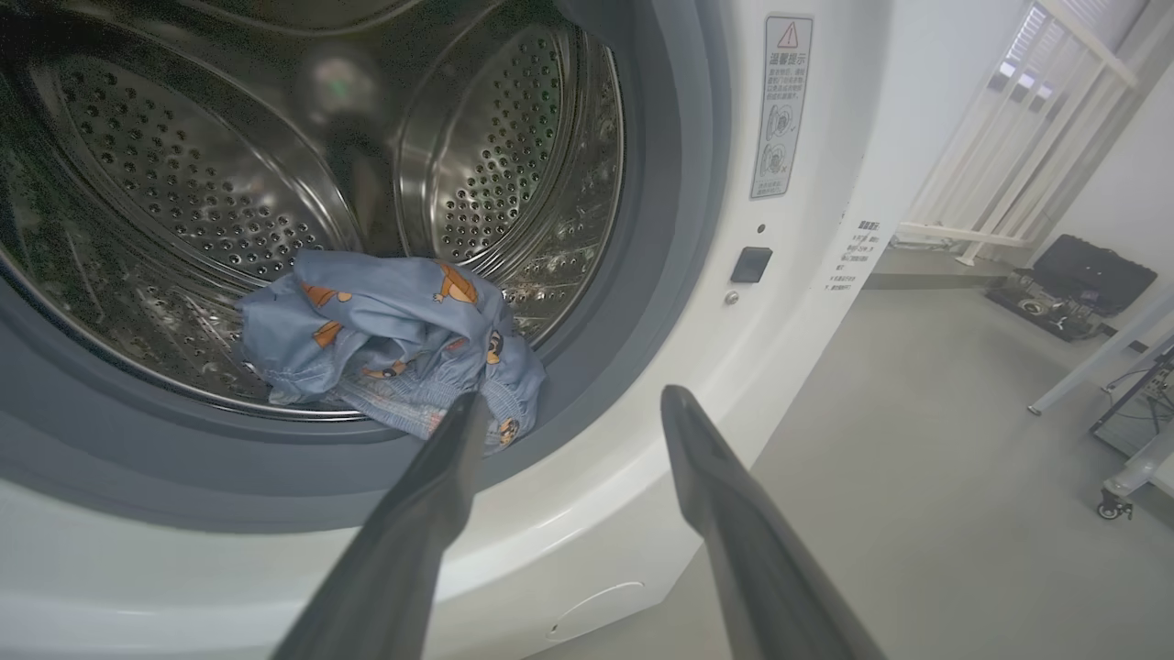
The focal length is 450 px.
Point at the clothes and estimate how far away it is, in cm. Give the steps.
Position in the image: (386, 339)
Opposite edges: (239, 304), (545, 377)
Span in the image = sqrt((545 - 239)^2 + (377 - 304)^2) = 315 px
Real span ≈ 18.1 cm
Distance = focal length * real span / span in the image = 450 * 18.1 / 315 = 25.9 cm
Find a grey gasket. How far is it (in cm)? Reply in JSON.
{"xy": [679, 182], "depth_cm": 20.9}
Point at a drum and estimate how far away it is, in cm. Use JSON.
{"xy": [182, 165], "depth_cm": 40.5}
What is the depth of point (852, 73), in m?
0.20
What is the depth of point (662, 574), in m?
0.47
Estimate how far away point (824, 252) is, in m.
0.26
